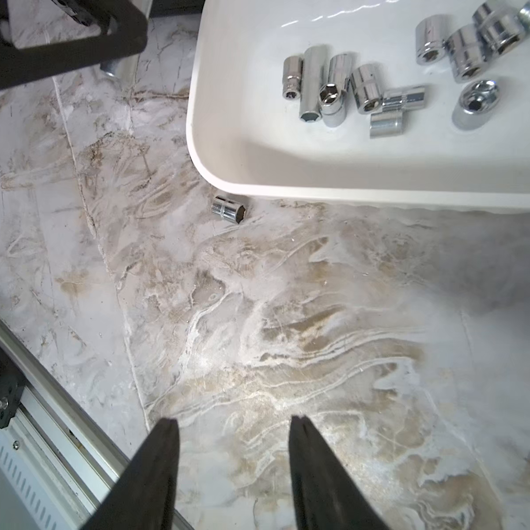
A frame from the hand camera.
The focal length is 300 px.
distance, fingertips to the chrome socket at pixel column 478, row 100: 9 inches
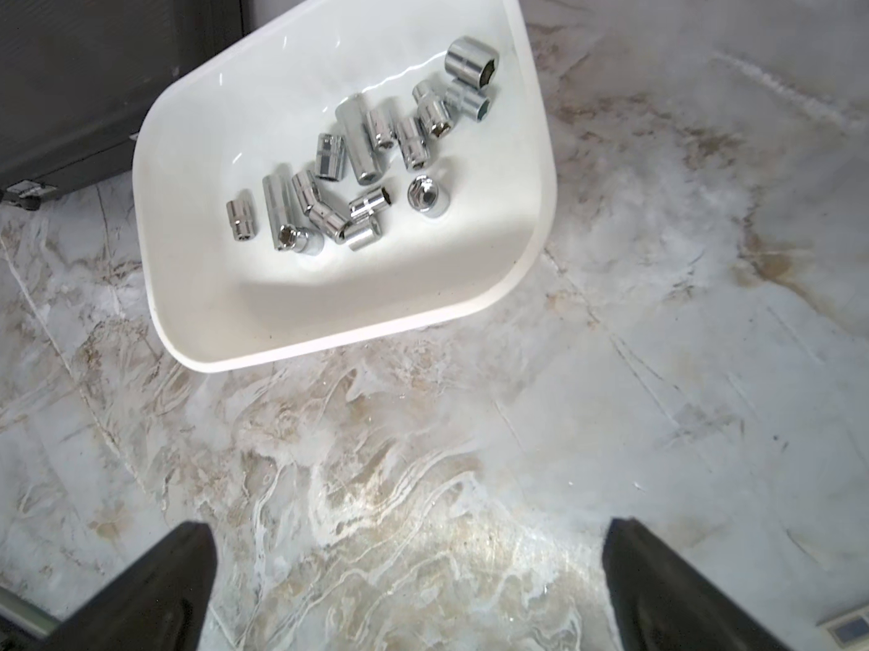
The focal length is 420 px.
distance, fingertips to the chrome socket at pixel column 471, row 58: 9 inches
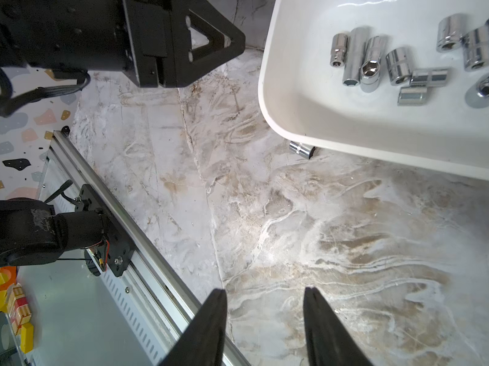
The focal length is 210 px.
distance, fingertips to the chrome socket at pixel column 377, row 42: 9 inches
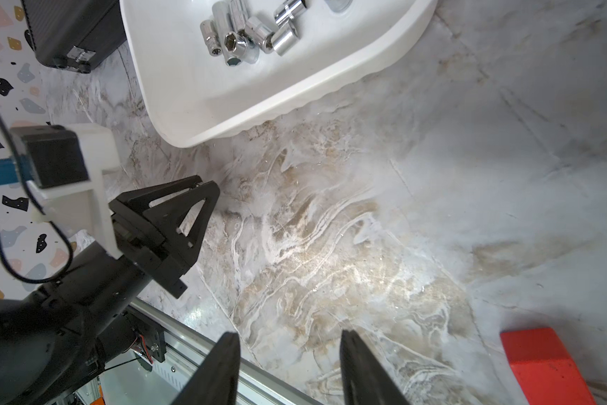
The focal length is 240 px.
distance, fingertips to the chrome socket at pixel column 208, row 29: 11 inches
